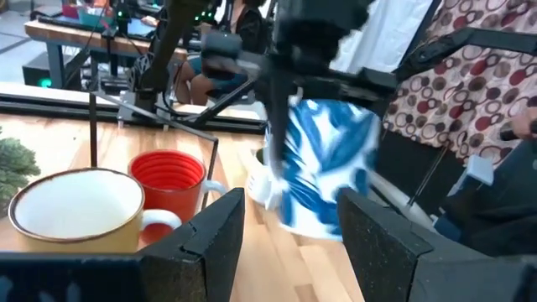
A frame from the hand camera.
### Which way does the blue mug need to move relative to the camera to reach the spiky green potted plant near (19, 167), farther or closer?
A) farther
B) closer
A

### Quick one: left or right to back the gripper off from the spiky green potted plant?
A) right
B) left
A

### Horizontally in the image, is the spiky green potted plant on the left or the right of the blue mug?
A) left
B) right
A

